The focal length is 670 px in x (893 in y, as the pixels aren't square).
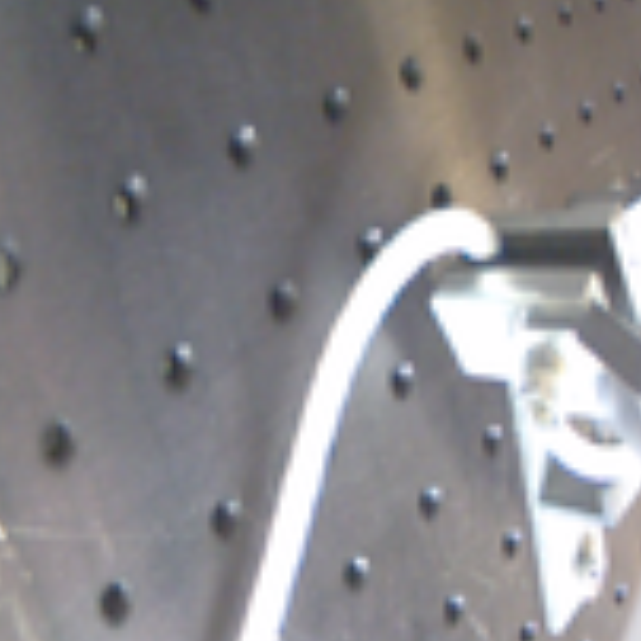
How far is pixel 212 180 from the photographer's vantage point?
0.405 ft

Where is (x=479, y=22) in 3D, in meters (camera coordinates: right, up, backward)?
(0.042, 0.060, -0.168)

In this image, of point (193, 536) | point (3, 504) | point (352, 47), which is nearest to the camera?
point (3, 504)

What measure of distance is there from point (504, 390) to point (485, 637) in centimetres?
5.0

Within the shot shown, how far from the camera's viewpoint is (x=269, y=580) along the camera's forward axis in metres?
0.120

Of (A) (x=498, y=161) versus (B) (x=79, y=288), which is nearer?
(B) (x=79, y=288)

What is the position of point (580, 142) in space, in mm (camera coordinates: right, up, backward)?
(81, 41, -194)

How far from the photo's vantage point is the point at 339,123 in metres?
0.141

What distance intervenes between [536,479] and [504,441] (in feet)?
0.048

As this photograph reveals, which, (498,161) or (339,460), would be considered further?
(498,161)

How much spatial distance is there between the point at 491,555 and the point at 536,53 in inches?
4.23

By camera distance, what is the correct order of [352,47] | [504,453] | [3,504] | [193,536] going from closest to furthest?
1. [3,504]
2. [193,536]
3. [352,47]
4. [504,453]

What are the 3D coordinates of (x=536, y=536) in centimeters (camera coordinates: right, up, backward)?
(6.1, -4.6, -17.9)

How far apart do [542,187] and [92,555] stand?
140 mm

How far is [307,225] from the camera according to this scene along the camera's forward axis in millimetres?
136

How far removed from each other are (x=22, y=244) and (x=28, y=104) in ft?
0.059

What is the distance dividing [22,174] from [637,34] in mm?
214

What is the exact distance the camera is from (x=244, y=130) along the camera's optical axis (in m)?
0.127

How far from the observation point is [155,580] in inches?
4.58

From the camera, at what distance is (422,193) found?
0.506ft

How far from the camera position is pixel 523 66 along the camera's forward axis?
17.8cm

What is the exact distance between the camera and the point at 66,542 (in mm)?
107

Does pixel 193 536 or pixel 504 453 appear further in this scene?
pixel 504 453
